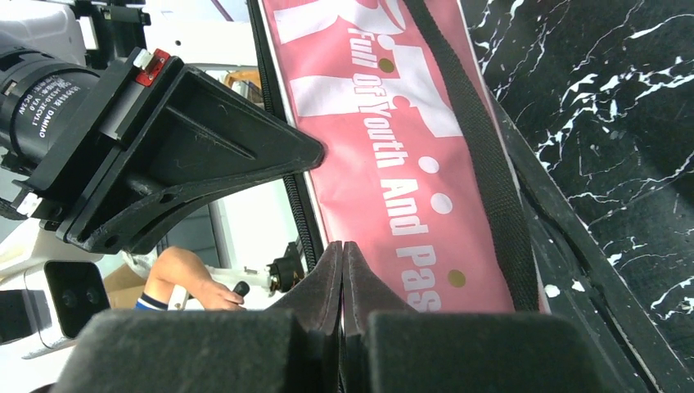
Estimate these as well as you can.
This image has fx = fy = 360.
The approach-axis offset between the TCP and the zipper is five centimetres.
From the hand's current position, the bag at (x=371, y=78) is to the right.
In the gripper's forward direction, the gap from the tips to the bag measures eleven centimetres.
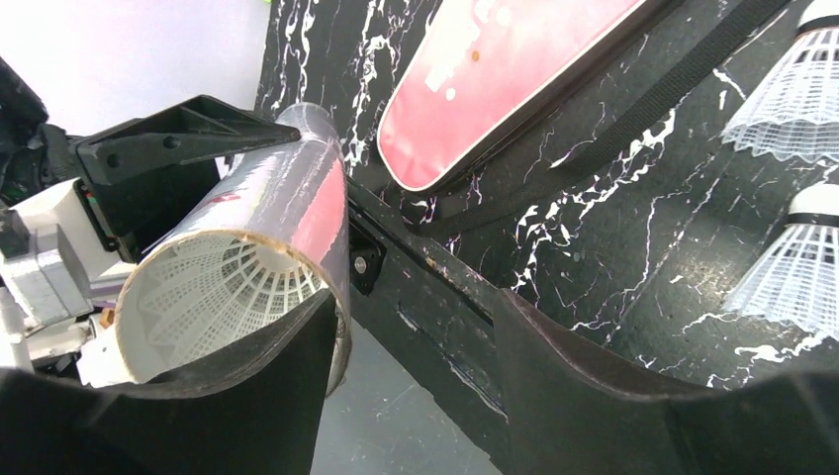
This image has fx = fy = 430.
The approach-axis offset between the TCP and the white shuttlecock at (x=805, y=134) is eleven centimetres.
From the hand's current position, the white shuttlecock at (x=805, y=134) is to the right.
